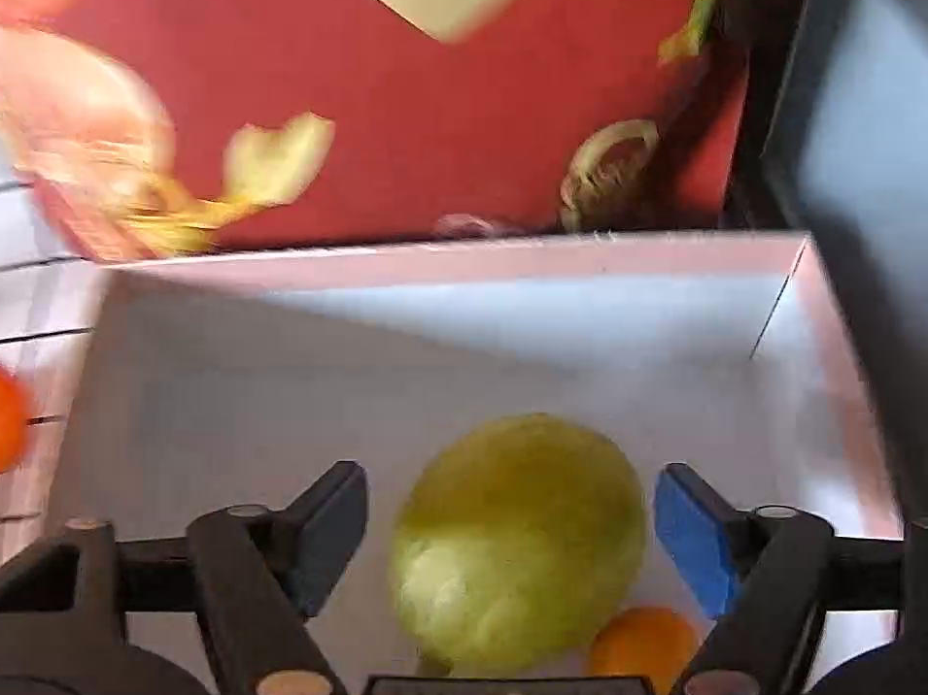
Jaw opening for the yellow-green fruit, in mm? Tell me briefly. Close to 54 mm.
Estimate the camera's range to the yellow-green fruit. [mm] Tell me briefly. Somewhere near 150 mm.
